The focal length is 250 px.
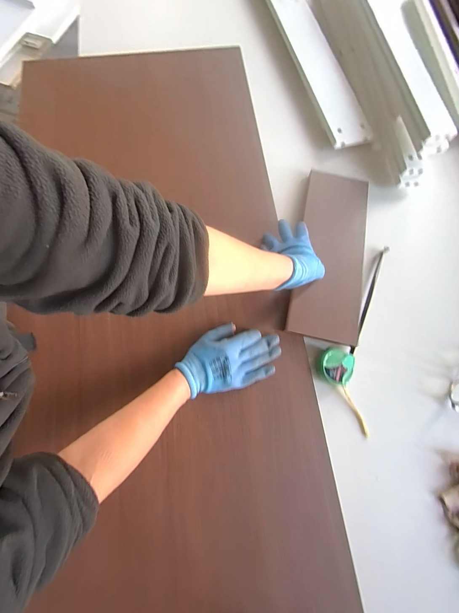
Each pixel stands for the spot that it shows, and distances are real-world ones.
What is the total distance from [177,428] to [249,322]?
0.954 ft

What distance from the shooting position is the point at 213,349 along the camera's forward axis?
44.6 centimetres

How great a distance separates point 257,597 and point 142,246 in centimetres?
56.0

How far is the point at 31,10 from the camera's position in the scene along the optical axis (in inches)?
41.78

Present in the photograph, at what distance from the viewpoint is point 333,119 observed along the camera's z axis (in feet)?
2.12

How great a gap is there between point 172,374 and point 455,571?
587mm

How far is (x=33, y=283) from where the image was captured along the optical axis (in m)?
0.18

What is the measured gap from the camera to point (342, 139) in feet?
2.05

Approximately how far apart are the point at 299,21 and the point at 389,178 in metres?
0.56

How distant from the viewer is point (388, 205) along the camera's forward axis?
63.3cm

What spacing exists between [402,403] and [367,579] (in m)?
0.30

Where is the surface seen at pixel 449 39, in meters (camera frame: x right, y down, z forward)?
(0.650, -0.786, 0.752)

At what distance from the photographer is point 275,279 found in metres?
0.38

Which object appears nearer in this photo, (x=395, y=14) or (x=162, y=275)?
(x=162, y=275)

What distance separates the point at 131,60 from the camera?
69.8cm

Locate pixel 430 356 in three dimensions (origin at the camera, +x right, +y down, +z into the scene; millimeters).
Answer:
(427, 107, 540)

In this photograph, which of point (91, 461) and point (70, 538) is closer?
point (70, 538)

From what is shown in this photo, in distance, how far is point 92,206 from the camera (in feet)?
0.56

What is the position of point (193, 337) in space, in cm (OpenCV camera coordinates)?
(-7.2, 6.2, 51.4)

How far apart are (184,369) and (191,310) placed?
133 millimetres

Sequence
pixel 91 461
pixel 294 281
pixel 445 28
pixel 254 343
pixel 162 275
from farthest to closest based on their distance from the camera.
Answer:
pixel 445 28 > pixel 254 343 > pixel 294 281 > pixel 91 461 > pixel 162 275

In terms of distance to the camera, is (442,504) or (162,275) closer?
(162,275)

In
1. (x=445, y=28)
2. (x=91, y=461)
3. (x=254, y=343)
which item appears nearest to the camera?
(x=91, y=461)
